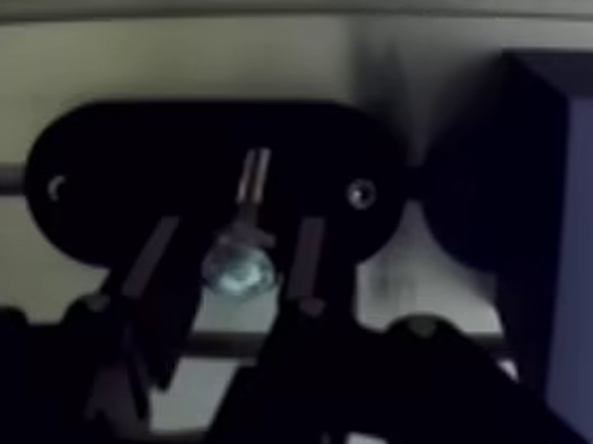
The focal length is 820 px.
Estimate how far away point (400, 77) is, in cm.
21.3
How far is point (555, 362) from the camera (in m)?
0.157
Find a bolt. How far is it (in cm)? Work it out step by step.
Location: (239, 268)
Opposite edges: (231, 295), (250, 243)
Size in the image = sqrt((250 - 231)**2 + (295 - 243)**2) = 55 px
Real size ~ 1.2 cm
Distance from the camera = focal length * real size / size in the image = 820 * 1.2 / 55 = 17.9 cm
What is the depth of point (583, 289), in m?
0.153
